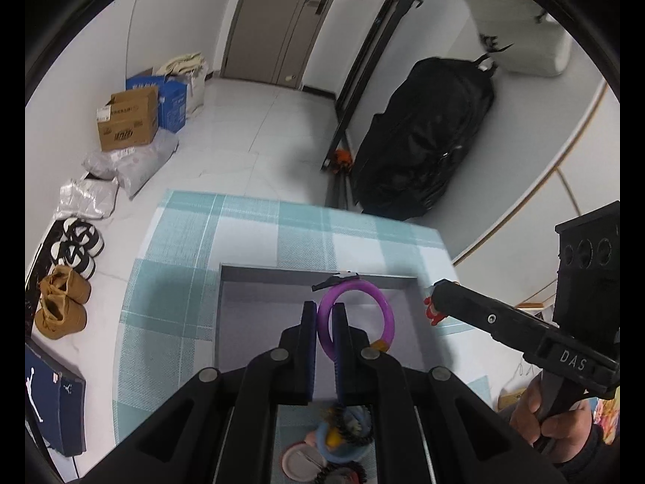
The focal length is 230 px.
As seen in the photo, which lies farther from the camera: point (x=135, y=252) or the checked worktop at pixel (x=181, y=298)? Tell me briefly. Probably point (x=135, y=252).
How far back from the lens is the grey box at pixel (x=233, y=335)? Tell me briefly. Approximately 18.3 centimeters.
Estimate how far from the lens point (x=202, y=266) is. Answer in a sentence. Its depth is about 21.2 centimeters.
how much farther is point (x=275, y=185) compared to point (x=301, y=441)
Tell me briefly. 80.6 centimeters behind.
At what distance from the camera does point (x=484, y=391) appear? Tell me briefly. Maybe 21.9 centimeters.
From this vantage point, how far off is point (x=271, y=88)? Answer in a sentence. That's 172.4 centimeters.
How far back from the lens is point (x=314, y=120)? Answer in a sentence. That's 149.9 centimeters.
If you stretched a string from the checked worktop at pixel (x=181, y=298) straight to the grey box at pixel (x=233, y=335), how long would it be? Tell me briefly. Best guess: 6.3 centimeters.
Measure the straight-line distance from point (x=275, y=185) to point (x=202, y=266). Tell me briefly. 80.5 centimeters or so.
